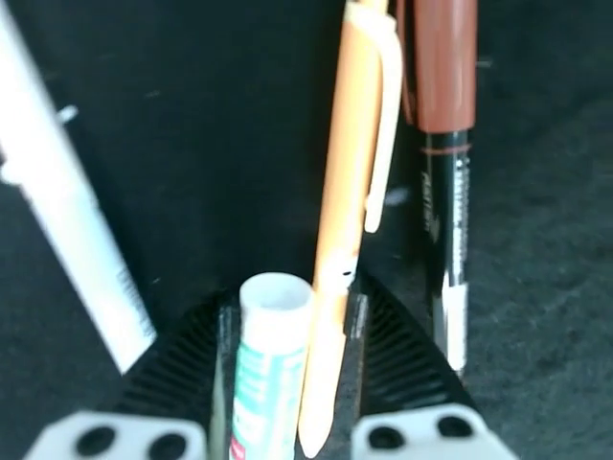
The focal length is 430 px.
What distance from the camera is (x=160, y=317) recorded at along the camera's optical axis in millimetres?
136

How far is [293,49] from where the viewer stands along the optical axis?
104 mm

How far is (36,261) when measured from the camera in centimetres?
12.7

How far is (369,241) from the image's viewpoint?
12.6 centimetres

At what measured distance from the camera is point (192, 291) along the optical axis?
13.2cm

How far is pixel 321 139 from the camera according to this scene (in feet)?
0.373

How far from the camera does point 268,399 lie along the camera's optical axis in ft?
0.421

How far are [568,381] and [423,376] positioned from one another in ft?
0.293

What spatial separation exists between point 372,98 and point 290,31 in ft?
0.081

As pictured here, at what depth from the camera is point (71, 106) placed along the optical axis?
108 mm

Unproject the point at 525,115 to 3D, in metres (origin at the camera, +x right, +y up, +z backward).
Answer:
(0.057, 0.028, -0.111)

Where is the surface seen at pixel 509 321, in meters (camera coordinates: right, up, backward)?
(0.065, -0.030, -0.138)

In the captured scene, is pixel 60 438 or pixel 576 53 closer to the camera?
pixel 60 438

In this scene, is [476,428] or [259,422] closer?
[476,428]

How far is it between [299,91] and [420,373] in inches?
2.80

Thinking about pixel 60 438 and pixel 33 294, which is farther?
pixel 33 294

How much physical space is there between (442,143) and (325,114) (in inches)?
1.18

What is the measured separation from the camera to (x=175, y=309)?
0.134 metres

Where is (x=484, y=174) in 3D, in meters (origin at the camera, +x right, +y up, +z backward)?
(0.049, 0.013, -0.117)

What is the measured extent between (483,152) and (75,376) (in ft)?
0.471

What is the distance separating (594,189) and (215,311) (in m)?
0.108

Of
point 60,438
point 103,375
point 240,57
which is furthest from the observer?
point 103,375

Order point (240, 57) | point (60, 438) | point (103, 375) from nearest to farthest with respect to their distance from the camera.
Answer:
point (60, 438) < point (240, 57) < point (103, 375)
